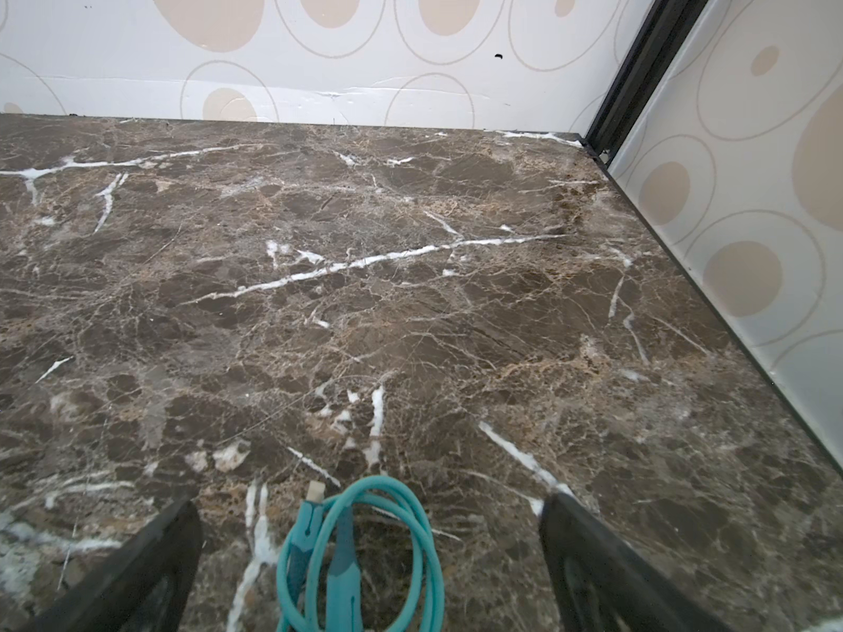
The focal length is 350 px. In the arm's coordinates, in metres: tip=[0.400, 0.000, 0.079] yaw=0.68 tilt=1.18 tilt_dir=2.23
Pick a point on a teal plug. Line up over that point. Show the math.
Teal plug: at (342, 575)
Where the gripper would land: (363, 559)
Gap right in the picture ~ -0.008 m
Gap up in the picture ~ -0.008 m
Picture right, in the arm's axes = (cos(yaw), sin(yaw)) = (cos(0.68), sin(0.68)) = (0.778, 0.629)
Picture up, in the arm's axes = (-sin(yaw), cos(yaw)) = (-0.629, 0.778)
Move = gap right * picture right + gap up * picture up = -0.008 * (0.778, 0.629) + (-0.008) * (-0.629, 0.778) = (-0.001, -0.011) m
Goal = tip + move = (0.400, 0.000) + (-0.001, -0.011) = (0.399, -0.011) m
Length of the move = sqrt((-0.001)**2 + (-0.011)**2) = 0.011 m
Lined up before the move (within 0.02 m)? 0.011 < 0.02, so yes
